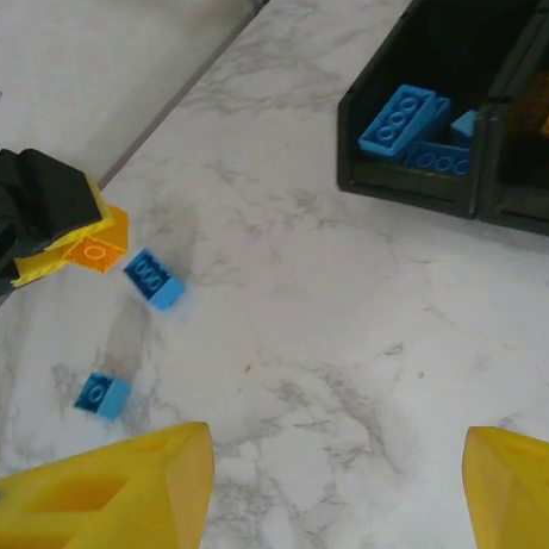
If the photo were rotated 180 degrees, which side of the stray blue lego near (154, 281) would the blue brick near (409, 112) be on, right or left?
left
Turn the picture a quarter turn clockwise: would the blue brick near (409, 112) be below or above the stray blue lego near (154, 281)?
below
Sliding a ruler held flat across the picture from its bottom edge upward, which of the blue brick near (409, 112) or the stray blue lego near (154, 281) does the ruler reach first?
the stray blue lego
